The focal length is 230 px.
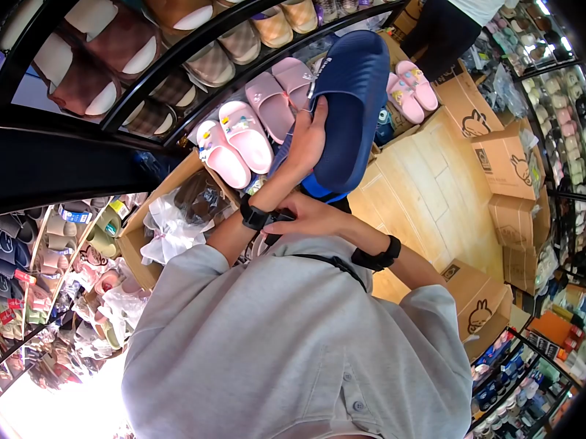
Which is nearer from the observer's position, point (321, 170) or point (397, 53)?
point (321, 170)

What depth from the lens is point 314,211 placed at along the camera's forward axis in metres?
0.380

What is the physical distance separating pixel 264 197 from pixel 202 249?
0.147 meters

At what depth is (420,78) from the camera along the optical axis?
649mm

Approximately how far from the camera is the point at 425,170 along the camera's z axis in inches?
63.07

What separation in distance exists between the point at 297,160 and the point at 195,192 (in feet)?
1.879

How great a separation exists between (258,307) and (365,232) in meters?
0.222

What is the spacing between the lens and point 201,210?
75.8 cm

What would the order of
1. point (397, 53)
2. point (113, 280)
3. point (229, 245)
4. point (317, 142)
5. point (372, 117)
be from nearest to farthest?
point (372, 117) < point (317, 142) < point (229, 245) < point (397, 53) < point (113, 280)

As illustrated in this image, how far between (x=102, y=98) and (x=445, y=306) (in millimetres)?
731

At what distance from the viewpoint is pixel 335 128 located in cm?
33.7

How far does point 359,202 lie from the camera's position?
5.142 ft

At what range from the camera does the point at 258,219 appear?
0.370 metres

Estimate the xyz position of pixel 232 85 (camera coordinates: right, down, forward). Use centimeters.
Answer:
(-17.3, -39.5, 55.7)

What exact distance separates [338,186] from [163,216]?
2.251ft

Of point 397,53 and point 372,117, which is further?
point 397,53

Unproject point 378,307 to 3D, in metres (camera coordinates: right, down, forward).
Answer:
(0.162, 0.163, 0.376)

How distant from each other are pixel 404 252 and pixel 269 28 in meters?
0.634

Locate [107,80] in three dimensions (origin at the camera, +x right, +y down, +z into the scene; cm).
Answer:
(-32.3, -24.9, 23.4)

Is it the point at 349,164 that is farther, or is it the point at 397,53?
the point at 397,53

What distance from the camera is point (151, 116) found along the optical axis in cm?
45.3

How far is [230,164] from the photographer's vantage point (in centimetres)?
64.9

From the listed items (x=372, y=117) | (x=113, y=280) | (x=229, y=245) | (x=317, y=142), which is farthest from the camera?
(x=113, y=280)
